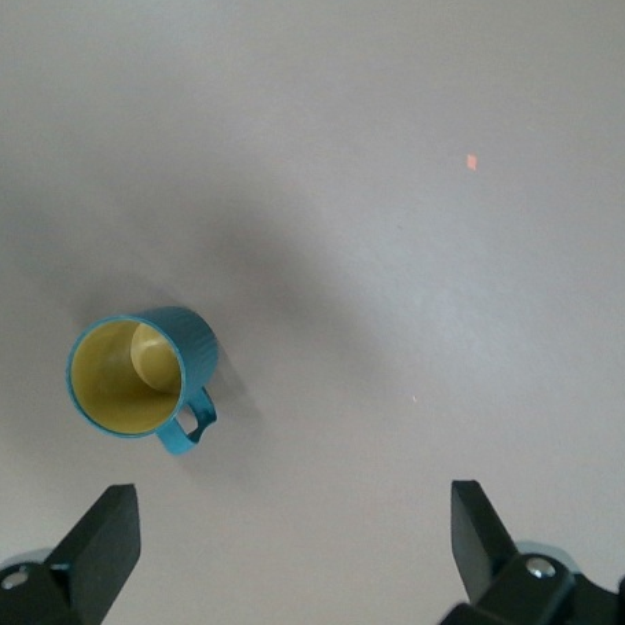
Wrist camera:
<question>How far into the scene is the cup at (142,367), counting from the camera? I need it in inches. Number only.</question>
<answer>17.3</answer>
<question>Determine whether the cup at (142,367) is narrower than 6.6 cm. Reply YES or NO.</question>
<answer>NO</answer>
